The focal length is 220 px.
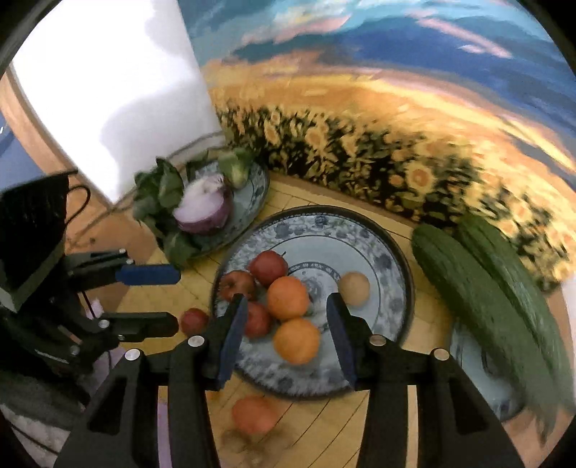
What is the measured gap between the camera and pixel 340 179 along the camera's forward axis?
0.23 m

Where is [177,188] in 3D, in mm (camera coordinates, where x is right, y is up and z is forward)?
(-133, 62, 235)

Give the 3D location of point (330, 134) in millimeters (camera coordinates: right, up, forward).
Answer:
(40, 103, 196)

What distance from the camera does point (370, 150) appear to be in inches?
7.14

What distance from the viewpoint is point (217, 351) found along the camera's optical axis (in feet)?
0.23

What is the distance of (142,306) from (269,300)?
0.19 m

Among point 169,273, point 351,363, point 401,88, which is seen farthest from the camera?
point 169,273

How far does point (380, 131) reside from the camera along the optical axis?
160 millimetres

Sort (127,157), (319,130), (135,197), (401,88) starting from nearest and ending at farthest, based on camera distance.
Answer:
(401,88)
(319,130)
(135,197)
(127,157)

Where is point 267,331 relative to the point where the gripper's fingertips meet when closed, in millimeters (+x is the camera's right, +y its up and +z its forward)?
(-19, -36, 38)

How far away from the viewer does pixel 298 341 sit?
14.3 centimetres

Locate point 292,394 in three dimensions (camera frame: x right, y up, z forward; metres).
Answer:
(0.003, -0.115, 0.137)

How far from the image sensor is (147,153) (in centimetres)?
35.8

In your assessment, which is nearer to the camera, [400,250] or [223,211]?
[400,250]

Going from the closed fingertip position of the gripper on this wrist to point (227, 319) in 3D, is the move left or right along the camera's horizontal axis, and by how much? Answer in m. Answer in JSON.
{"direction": "left", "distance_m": 0.028}

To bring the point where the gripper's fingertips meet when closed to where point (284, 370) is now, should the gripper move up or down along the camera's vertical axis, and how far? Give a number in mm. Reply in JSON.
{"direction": "down", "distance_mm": 68}

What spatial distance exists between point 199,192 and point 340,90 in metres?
0.17

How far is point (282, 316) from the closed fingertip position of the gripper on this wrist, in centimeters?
3.9

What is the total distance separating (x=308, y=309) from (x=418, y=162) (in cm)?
15.8

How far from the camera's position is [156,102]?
0.28 meters

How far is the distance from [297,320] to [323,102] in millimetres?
187

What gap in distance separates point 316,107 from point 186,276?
0.23 meters

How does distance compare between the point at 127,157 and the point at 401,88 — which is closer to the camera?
the point at 401,88

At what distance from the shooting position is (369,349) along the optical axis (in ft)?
0.23

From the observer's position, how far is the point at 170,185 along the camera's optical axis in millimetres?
216

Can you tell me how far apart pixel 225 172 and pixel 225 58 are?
0.15m

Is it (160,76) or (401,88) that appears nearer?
(401,88)
